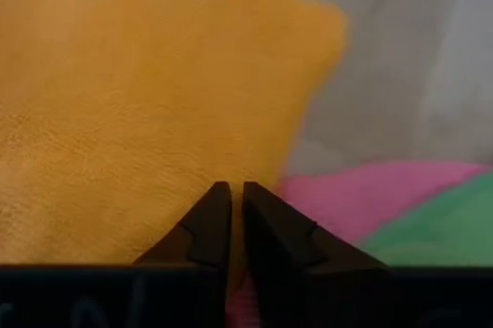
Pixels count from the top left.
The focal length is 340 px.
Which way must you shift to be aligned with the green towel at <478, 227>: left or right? Looks like right.
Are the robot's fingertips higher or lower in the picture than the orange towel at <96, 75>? The robot's fingertips are lower in the picture.
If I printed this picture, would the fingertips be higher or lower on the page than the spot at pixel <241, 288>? The fingertips are higher in the picture.
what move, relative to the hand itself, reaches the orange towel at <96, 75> To get to the orange towel at <96, 75>: 0.047 m to the left, 0.038 m up and 0.014 m forward.
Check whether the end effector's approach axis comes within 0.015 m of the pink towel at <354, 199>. No
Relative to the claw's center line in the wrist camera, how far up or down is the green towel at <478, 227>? The green towel at <478, 227> is 0.011 m down.
